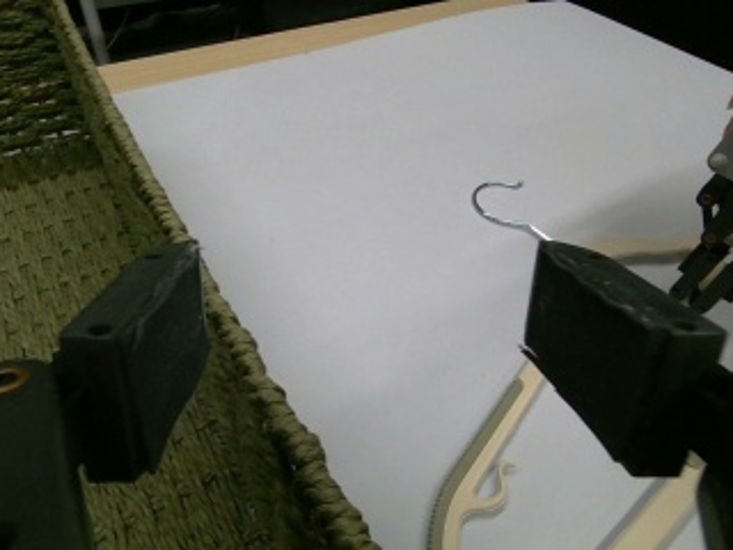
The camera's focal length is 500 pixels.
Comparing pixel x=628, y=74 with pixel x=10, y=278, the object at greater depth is pixel x=628, y=74.
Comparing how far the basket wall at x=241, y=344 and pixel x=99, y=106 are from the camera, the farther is pixel x=99, y=106.
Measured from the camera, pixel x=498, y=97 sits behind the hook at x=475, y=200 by 106 mm.
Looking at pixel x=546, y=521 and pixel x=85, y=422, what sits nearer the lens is pixel x=85, y=422.
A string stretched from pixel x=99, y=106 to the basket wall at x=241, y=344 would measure 138 mm.
